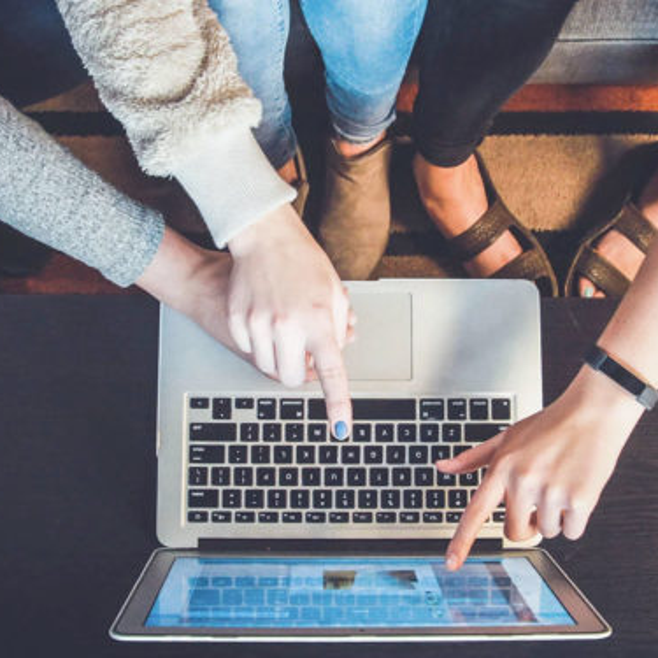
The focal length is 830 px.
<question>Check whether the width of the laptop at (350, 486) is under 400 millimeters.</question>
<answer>yes</answer>
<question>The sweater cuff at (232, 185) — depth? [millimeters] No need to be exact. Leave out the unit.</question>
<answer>606</answer>
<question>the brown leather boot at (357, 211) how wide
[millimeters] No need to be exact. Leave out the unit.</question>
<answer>84</answer>
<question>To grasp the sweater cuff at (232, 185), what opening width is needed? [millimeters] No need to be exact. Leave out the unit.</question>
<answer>68</answer>
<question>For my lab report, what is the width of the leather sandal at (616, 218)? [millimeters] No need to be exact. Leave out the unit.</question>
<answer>98</answer>
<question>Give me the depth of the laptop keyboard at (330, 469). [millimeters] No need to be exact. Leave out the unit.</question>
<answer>649</answer>
